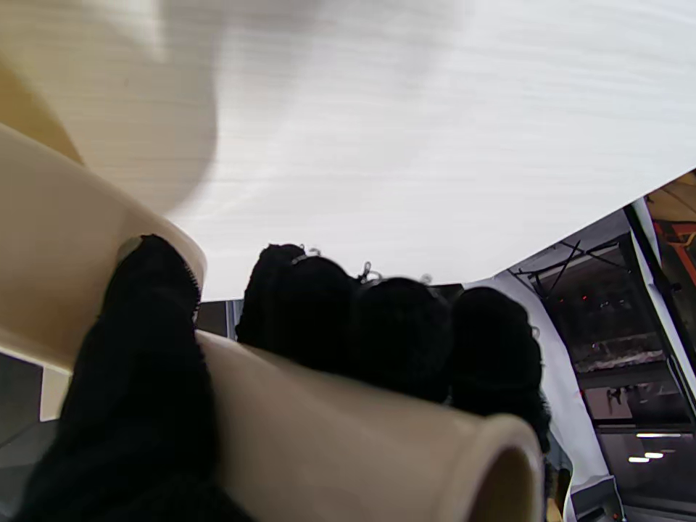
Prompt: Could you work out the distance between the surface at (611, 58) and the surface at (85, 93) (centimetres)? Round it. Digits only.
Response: 23

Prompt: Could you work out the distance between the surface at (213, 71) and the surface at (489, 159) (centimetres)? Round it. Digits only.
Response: 17

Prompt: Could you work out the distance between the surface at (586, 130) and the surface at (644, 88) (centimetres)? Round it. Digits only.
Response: 3

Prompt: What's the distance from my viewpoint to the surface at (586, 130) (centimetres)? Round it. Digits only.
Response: 23

